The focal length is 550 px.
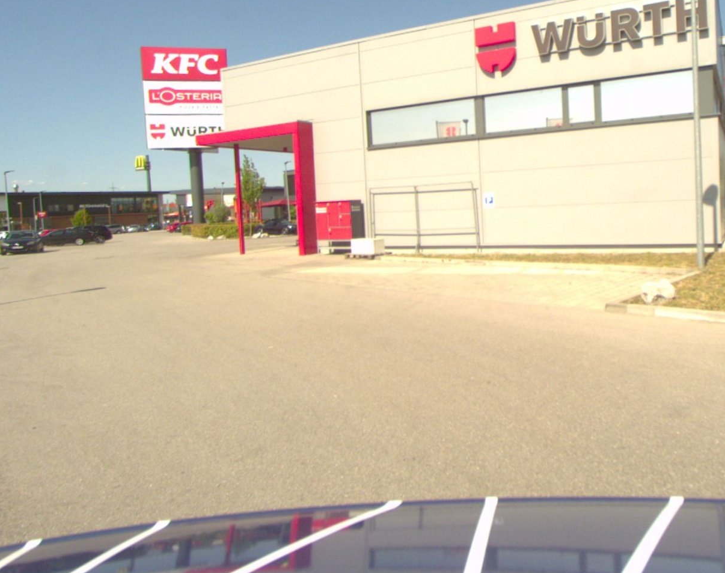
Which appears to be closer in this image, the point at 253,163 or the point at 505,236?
the point at 505,236

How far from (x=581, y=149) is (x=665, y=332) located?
28.3 ft

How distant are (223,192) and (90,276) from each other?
62887 millimetres

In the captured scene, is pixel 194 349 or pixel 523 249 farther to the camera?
pixel 523 249

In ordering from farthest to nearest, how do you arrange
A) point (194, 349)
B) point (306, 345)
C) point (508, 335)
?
point (194, 349)
point (306, 345)
point (508, 335)

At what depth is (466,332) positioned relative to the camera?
22.9 feet

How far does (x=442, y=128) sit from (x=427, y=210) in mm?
18924

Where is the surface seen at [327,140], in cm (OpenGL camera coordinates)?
(-101, 473, -1812)

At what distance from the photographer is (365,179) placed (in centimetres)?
1740

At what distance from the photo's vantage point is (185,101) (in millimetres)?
61044

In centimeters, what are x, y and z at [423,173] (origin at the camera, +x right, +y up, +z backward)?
(187, 333, -1604)

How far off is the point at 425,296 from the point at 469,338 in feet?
10.3

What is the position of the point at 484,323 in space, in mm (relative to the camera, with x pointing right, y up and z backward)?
(1642, -503, -7168)

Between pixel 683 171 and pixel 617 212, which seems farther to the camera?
pixel 617 212

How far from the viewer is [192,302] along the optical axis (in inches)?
459

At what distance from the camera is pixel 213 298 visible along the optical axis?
39.3 ft

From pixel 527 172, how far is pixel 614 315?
8.46 meters

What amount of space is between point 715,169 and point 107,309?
1312 cm

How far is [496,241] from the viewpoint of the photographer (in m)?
14.9

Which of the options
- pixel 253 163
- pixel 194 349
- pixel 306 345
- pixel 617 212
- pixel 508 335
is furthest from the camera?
pixel 253 163

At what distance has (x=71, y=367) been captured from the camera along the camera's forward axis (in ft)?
24.7

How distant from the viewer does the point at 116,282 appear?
16541 mm

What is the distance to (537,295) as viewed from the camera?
854cm
